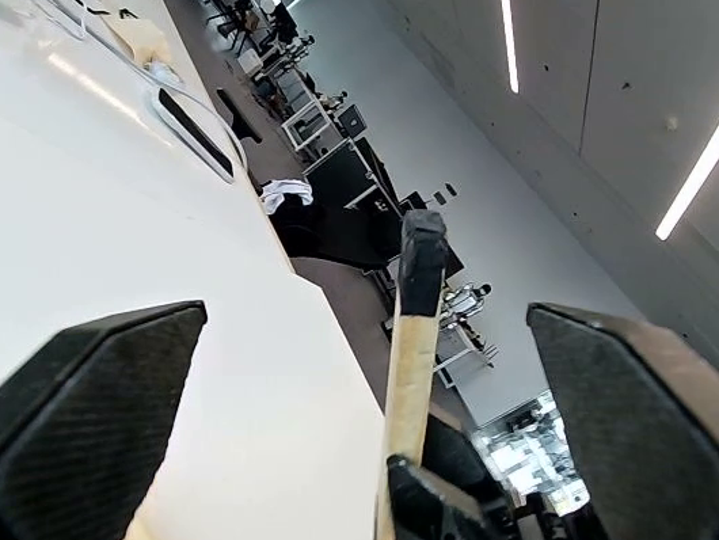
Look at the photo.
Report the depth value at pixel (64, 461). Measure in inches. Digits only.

2.1

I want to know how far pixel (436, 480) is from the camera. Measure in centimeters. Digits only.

13.0

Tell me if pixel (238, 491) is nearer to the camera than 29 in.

yes

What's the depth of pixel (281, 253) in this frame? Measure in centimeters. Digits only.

70.1

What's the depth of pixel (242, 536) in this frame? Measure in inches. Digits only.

10.9

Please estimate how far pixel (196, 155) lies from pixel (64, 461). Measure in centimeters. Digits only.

65.4

